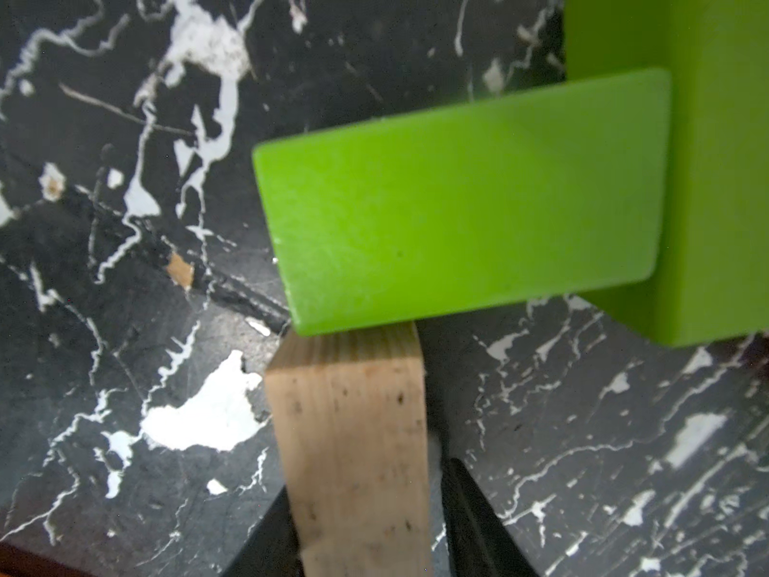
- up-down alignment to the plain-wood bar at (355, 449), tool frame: Up 3.7 cm
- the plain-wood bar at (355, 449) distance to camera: 5.9 cm
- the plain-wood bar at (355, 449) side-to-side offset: Left 1.0 cm
